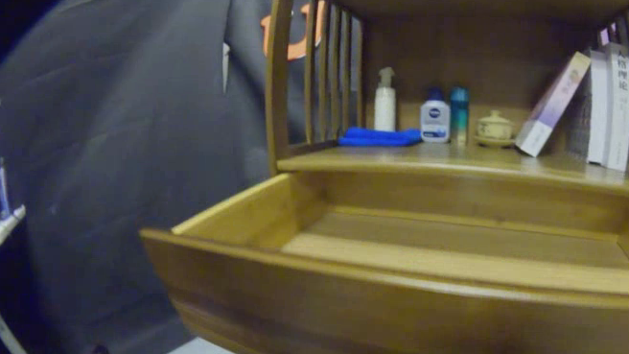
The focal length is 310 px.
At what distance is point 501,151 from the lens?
0.482 m

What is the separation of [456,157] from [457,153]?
0.209 feet

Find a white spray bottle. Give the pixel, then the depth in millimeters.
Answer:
(385,100), 645 millimeters

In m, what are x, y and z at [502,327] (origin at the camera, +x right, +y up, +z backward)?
(0.086, -0.079, -0.107)

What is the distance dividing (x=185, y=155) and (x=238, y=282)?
1059 millimetres

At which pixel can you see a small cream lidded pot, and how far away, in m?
[495,126], 0.509 m

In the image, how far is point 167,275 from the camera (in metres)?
0.277

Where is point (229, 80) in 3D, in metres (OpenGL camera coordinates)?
(-0.394, 0.494, -1.249)

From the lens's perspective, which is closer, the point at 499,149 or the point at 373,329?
the point at 373,329

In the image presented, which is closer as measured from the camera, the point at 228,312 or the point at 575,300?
the point at 575,300

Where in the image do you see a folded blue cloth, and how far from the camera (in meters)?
(379, 137), 0.574 meters

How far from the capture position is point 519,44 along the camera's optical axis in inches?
20.07

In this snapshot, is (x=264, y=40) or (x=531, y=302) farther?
(x=264, y=40)

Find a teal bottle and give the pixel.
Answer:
[458, 115]

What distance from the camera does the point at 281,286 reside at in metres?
0.180

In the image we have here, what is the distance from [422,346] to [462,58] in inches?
26.17

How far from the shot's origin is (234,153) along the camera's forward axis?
4.252ft

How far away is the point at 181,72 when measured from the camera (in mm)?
1076

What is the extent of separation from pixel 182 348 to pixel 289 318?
3.833ft

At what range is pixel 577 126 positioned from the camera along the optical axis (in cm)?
40.9

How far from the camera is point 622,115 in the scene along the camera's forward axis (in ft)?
0.970
